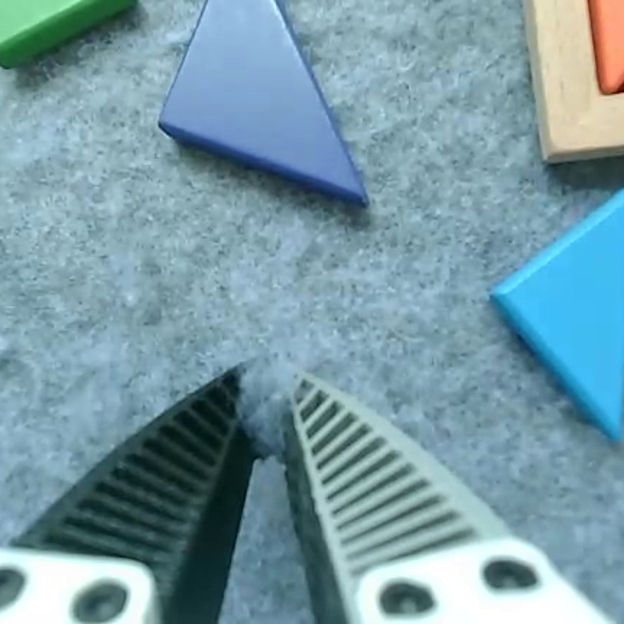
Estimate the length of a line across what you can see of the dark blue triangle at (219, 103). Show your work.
Physical size ≈ 3.2 cm
Edge pixels: (164, 129), (308, 64)
Size in the image = √((308 − 164)² + (129 − 64)²) = 158 px
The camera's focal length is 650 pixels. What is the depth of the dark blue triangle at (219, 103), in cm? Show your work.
Depth = focal length × physical size / size in the image = 650 × 3.2 / 158 = 13.2 cm
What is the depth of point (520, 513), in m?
0.124
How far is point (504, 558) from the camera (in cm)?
7.6
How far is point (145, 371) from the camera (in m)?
0.139
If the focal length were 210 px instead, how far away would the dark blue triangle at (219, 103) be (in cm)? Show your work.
Depth = focal length × physical size / size in the image = 210 × 3.2 / 158 = 4.3 cm
